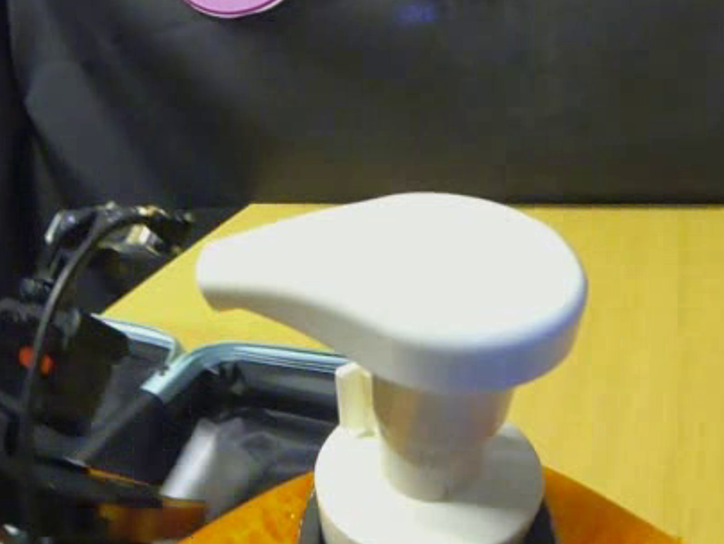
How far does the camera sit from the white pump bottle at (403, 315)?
I'd say 72 millimeters.

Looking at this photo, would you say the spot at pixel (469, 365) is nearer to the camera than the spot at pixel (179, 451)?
Yes

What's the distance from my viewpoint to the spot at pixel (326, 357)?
Close to 420 millimeters.

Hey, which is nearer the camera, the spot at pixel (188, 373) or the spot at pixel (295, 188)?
The spot at pixel (188, 373) is closer.

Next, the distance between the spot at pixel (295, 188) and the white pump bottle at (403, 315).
About 788 millimeters, straight-line.

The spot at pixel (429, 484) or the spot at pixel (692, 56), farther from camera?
That would be the spot at pixel (692, 56).

